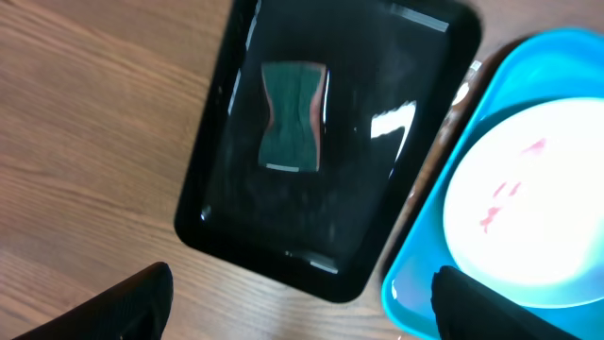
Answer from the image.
To avoid the light blue plate at <552, 69>, the gripper should sidestep left.
The displacement taking the dark green sponge at <294, 79> to the light blue plate at <552, 69>, expressed in the camera's left/right, up/down and forward/back, is 21.7 cm to the right, 1.0 cm up and 0.3 cm forward.
